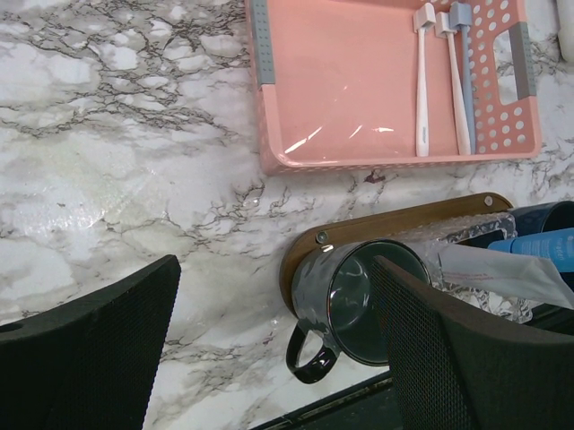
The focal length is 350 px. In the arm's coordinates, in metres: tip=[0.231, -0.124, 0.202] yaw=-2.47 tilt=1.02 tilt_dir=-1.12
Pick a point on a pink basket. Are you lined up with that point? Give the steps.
Pink basket: at (334, 62)
Where the gripper would land if lowered vertically: (214, 260)
Gap right in the picture ≈ 0.121 m
Gap up in the picture ≈ 0.214 m
Picture right, in the arm's axes = (cos(yaw), sin(yaw)) = (cos(-2.47), sin(-2.47)) = (-0.783, -0.622)
Picture up, in the arm's axes = (-sin(yaw), cos(yaw)) = (0.622, -0.783)
Move = gap right × picture right + gap up × picture up = 0.121 × (-0.783, -0.622) + 0.214 × (0.622, -0.783) = (0.038, -0.243) m
New position = tip + move = (0.231, -0.124) + (0.038, -0.243) = (0.269, -0.367) m
Distance to move = √(0.038² + (-0.243)²) = 0.246 m
Lined up (within 0.02 m)? 0.246 ≥ 0.02, so no
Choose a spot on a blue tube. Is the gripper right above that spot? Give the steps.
Blue tube: at (554, 245)
Where the gripper would land if lowered vertically: (214, 260)
Gap right in the picture ≈ 0.215 m
Gap up in the picture ≈ 0.010 m
Picture right, in the arm's axes = (cos(yaw), sin(yaw)) = (cos(-2.47), sin(-2.47)) = (-0.783, -0.622)
Picture up, in the arm's axes = (-sin(yaw), cos(yaw)) = (0.622, -0.783)
Move = gap right × picture right + gap up × picture up = 0.215 × (-0.783, -0.622) + 0.010 × (0.622, -0.783) = (-0.162, -0.142) m
New position = tip + move = (0.231, -0.124) + (-0.162, -0.142) = (0.069, -0.266) m
Distance to move = √((-0.162)² + (-0.142)²) = 0.215 m
Lined up (within 0.02 m)? 0.215 ≥ 0.02, so no
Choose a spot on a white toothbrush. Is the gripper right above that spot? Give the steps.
White toothbrush: at (423, 20)
Where the gripper would land if lowered vertically: (214, 260)
Gap right in the picture ≈ 0.226 m
Gap up in the picture ≈ 0.274 m
Picture right, in the arm's axes = (cos(yaw), sin(yaw)) = (cos(-2.47), sin(-2.47)) = (-0.783, -0.622)
Picture up, in the arm's axes = (-sin(yaw), cos(yaw)) = (0.622, -0.783)
Move = gap right × picture right + gap up × picture up = 0.226 × (-0.783, -0.622) + 0.274 × (0.622, -0.783) = (-0.007, -0.355) m
New position = tip + move = (0.231, -0.124) + (-0.007, -0.355) = (0.224, -0.479) m
Distance to move = √((-0.007)² + (-0.355)²) = 0.355 m
Lined up (within 0.02 m)? 0.355 ≥ 0.02, so no
